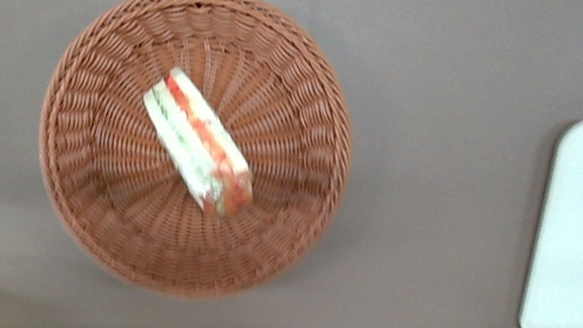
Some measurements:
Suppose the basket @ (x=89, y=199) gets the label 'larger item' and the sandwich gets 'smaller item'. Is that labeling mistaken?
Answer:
No.
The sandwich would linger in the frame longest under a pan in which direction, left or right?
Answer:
Left.
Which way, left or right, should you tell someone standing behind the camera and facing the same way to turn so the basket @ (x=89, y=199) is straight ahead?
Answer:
Left.
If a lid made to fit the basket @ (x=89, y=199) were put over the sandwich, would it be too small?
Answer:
No.
